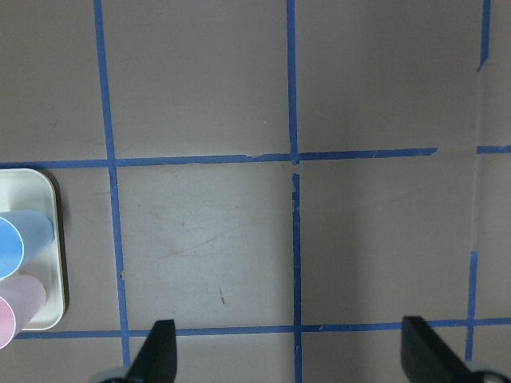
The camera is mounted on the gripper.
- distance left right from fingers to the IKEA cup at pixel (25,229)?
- Left: 29 centimetres
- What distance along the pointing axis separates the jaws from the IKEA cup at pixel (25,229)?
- About 27 centimetres
